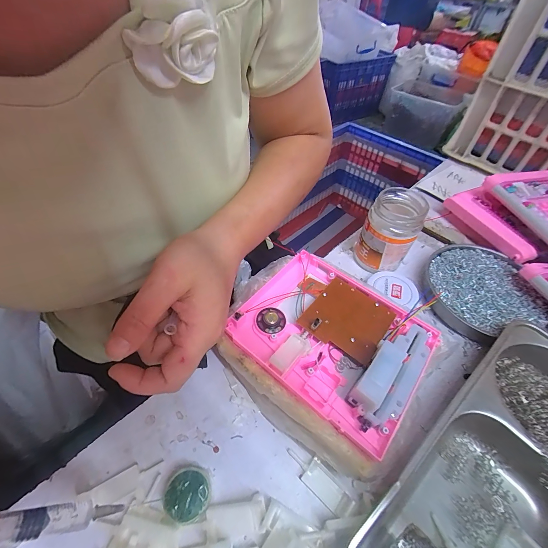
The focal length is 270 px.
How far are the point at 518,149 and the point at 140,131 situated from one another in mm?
585

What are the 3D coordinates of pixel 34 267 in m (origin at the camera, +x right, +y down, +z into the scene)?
(-0.172, -0.005, 0.196)

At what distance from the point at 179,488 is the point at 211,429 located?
0.047 meters

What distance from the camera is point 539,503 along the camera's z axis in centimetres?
20.5

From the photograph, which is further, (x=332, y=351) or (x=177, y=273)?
(x=332, y=351)

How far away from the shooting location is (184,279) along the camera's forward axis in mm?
179

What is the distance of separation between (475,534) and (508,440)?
7.3 cm

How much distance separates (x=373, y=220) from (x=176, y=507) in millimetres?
318

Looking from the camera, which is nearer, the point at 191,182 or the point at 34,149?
the point at 34,149

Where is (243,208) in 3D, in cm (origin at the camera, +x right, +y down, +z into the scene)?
(-2.6, -5.5, 23.1)

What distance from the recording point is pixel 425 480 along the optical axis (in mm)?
222

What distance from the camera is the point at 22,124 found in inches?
6.17

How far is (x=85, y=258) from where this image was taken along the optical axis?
0.207 meters

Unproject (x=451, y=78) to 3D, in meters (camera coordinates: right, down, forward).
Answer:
(1.226, -1.347, 1.877)

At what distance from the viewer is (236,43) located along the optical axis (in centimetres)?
19.5

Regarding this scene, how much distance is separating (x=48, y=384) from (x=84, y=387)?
0.358 ft

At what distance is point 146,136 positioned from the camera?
18.9 cm

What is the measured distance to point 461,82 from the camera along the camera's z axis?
5.929 feet

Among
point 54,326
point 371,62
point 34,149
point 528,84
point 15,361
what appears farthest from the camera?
point 371,62

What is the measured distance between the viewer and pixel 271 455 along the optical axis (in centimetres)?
22.9

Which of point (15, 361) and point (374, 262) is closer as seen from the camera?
point (374, 262)

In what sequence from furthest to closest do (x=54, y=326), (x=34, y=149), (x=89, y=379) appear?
1. (x=89, y=379)
2. (x=54, y=326)
3. (x=34, y=149)

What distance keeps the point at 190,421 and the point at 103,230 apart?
17.6 centimetres
